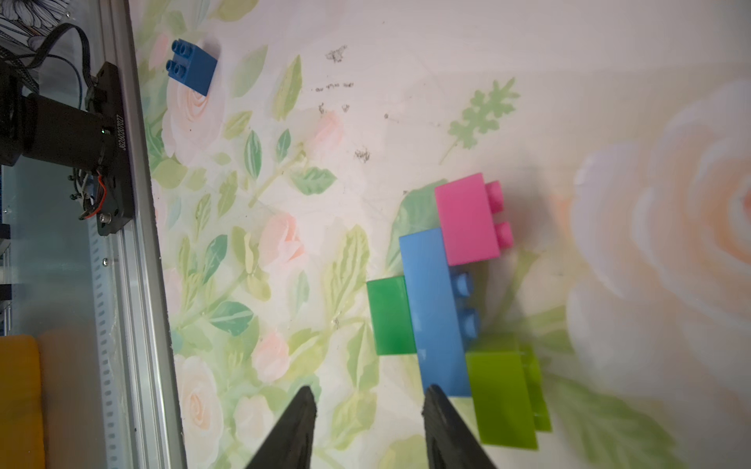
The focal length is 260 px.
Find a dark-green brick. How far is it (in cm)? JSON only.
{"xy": [390, 314], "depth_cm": 13.3}
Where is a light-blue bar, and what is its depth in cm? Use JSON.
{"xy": [435, 309], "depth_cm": 12.0}
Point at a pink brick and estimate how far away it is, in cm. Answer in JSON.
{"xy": [467, 219], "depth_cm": 11.2}
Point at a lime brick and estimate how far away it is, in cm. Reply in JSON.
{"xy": [504, 397], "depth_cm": 10.3}
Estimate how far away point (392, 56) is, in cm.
16.7
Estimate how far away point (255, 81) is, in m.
0.226
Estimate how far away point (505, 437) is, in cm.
10.2
